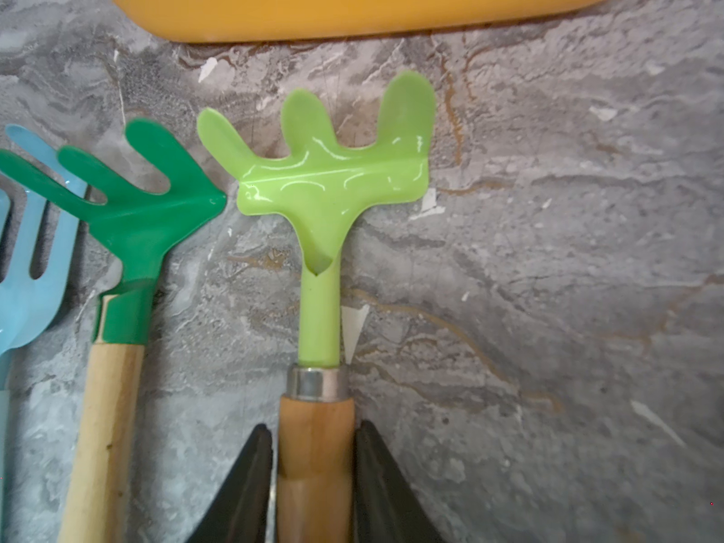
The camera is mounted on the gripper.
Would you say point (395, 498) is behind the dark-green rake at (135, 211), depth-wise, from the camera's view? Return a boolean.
False
